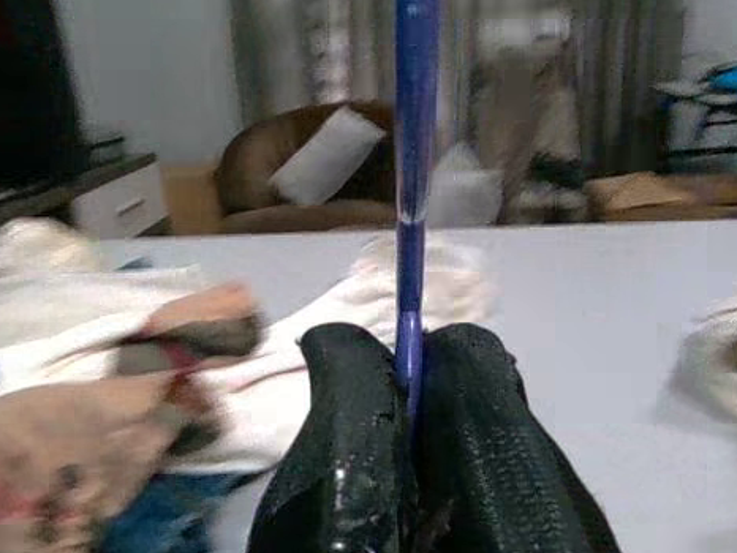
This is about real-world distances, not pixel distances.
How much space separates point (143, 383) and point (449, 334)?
0.232 metres

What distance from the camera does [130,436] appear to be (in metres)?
0.272

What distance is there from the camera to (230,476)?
1.037 feet

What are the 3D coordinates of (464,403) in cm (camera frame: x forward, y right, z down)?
(7.6, 1.1, 1.5)

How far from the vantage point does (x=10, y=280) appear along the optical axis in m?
0.517

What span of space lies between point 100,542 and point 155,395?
6.3 centimetres

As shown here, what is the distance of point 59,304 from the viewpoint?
1.548ft

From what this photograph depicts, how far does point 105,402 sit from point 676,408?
31.7 centimetres

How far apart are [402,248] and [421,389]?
0.020 metres

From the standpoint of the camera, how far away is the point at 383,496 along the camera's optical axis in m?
0.063

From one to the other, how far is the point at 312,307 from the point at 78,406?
0.809 feet

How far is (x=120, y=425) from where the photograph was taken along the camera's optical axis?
27.4 cm

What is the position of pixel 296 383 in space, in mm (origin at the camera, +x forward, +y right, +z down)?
(405, -46, 68)

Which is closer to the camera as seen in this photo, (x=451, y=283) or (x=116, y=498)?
(x=116, y=498)

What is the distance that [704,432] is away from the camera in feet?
1.185

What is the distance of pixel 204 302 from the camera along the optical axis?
397 mm

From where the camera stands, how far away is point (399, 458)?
0.226 feet

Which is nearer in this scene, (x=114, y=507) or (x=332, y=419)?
(x=332, y=419)

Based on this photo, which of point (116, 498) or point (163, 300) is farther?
point (163, 300)

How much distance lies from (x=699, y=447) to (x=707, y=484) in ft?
0.100

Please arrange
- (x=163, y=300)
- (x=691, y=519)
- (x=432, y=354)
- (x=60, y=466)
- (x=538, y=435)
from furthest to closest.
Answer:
(x=163, y=300) > (x=691, y=519) > (x=60, y=466) > (x=432, y=354) > (x=538, y=435)

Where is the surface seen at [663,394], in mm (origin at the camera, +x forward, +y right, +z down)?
(400, 181, 73)

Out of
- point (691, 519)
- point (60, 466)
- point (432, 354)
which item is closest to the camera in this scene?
point (432, 354)
